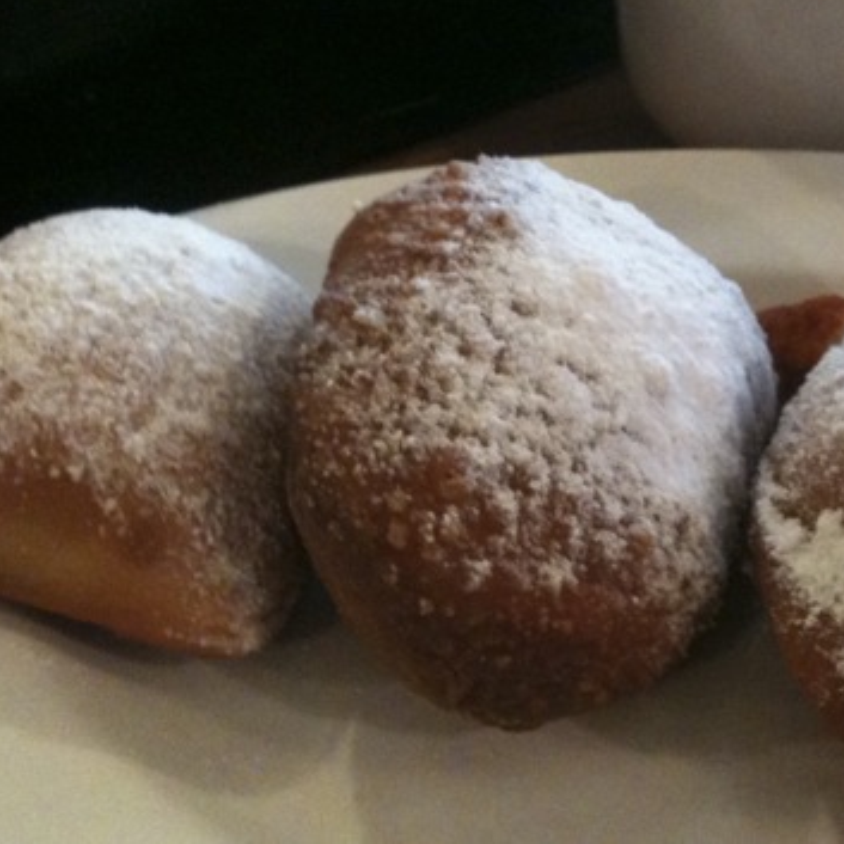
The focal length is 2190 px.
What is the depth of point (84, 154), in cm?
43.2
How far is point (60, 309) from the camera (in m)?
0.355
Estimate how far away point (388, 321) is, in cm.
34.1
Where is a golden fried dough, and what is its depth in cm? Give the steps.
Position in the image: (527, 438)
Opposite edges: (503, 161), (546, 716)
Apparent size = √((546 - 503)² + (716 - 161)²) = 557 px
Actual size ≈ 8.5 cm
Depth = focal length · actual size / apparent size = 2190 · 8.5 / 557 = 33.4 cm
